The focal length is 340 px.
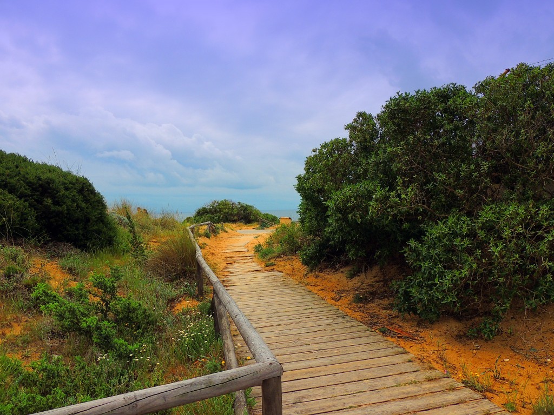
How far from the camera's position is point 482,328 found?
4.64 metres

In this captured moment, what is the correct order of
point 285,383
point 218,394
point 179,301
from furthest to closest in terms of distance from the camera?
point 179,301 > point 285,383 > point 218,394

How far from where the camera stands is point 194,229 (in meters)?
14.7

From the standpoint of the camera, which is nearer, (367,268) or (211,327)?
(211,327)

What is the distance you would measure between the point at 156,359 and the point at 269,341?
154cm

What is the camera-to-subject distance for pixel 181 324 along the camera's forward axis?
5.24 metres

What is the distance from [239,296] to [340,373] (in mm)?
3666

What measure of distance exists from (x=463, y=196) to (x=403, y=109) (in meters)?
1.65

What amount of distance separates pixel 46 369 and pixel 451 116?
6.04 meters

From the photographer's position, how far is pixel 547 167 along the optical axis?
14.5 ft

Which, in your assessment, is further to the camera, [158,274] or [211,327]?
[158,274]

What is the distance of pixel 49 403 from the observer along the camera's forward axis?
2969 mm

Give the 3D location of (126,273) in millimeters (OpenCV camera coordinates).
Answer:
(-3012, 1330, 6859)

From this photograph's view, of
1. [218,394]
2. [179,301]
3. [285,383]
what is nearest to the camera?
[218,394]

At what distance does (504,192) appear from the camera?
4742mm

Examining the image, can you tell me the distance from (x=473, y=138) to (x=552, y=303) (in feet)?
8.68

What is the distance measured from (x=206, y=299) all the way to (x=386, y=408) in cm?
429

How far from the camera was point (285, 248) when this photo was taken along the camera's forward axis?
444 inches

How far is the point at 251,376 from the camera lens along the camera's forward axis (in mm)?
2117

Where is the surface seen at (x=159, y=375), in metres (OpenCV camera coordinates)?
(-1.25, 1.80, 3.65)

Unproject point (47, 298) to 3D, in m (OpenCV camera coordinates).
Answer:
(-2.93, 1.16, 4.36)

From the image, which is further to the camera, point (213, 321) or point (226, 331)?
point (213, 321)

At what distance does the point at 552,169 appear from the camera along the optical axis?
4.42m
